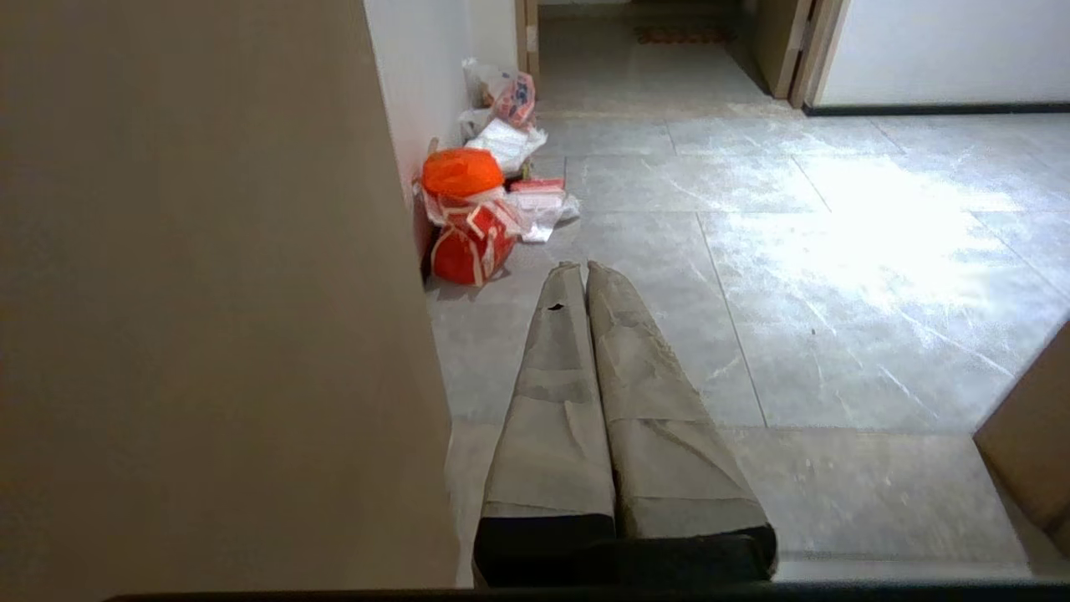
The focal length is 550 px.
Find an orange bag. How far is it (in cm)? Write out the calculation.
Location: (462, 172)
Opposite edges: (422, 180), (497, 165)
Apparent size = sqrt((497 - 422)^2 + (180 - 165)^2) = 76 px
Actual size: about 18.1 cm
Distance from the camera = focal length * actual size / apparent size = 550 * 18.1 / 76 = 131.0 cm
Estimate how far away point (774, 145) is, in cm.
200.9
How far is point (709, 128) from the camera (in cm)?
215.3
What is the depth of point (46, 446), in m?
0.176
